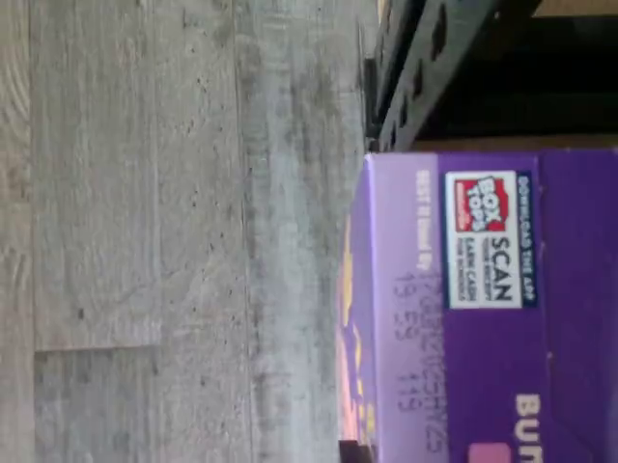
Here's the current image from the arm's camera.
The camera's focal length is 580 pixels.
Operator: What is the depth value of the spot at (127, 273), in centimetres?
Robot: 39.2
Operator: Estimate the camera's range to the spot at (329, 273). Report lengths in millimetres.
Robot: 392
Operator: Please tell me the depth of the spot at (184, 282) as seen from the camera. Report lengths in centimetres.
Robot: 39.1
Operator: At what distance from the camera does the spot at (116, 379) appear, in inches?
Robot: 15.2
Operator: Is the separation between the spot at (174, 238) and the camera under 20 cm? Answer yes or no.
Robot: no
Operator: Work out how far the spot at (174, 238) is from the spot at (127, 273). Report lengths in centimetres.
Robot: 3.8
